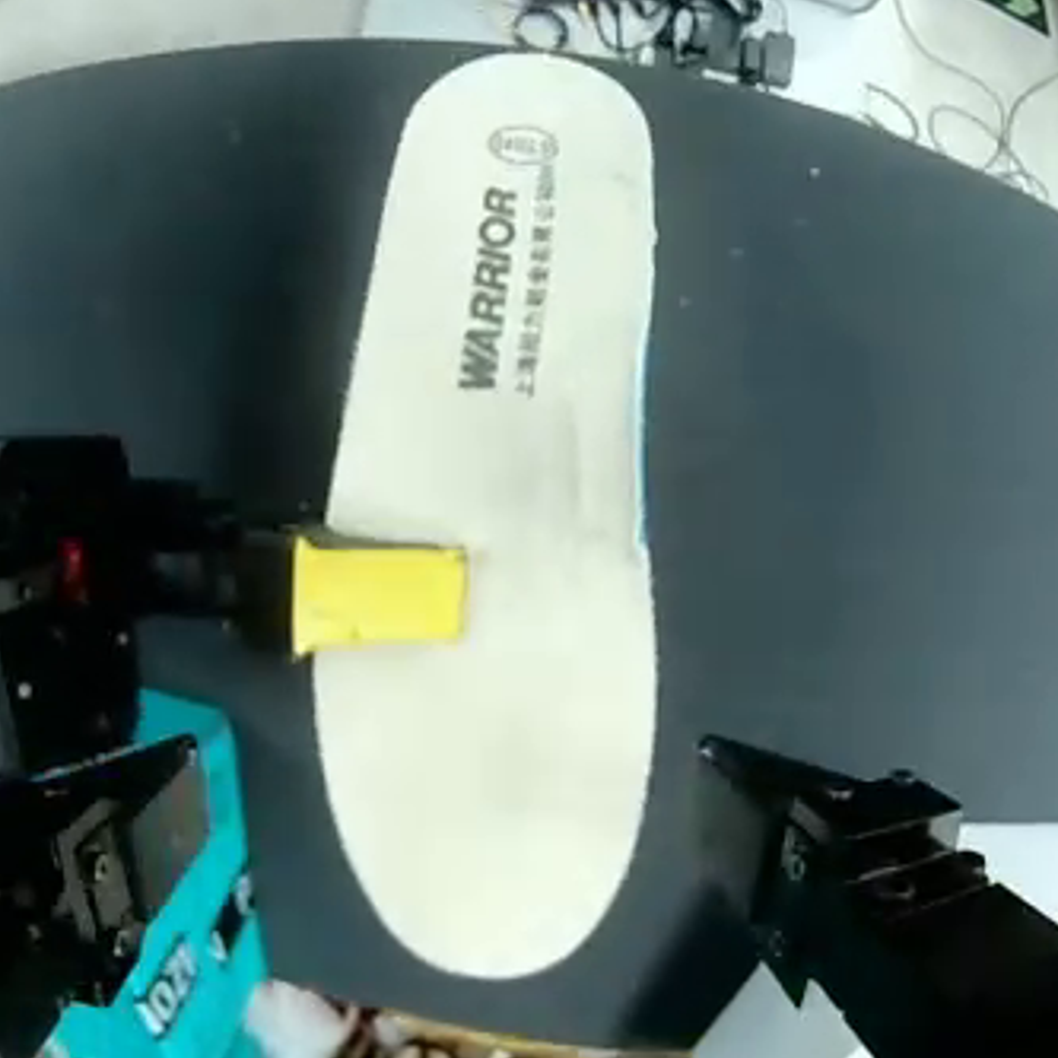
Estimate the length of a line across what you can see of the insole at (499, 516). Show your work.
Physical size ≈ 7.1 cm
Edges: (328, 516), (640, 516)
Size in pixels = 640 − 328 = 312 px
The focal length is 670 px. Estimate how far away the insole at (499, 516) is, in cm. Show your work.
Depth = focal length × physical size / size in pixels = 670 × 7.1 / 312 = 15.2 cm
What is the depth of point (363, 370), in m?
0.15
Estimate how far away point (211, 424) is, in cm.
34.8
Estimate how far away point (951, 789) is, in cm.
32.5
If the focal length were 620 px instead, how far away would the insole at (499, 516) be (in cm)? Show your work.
Depth = focal length × physical size / size in pixels = 620 × 7.1 / 312 = 14.1 cm
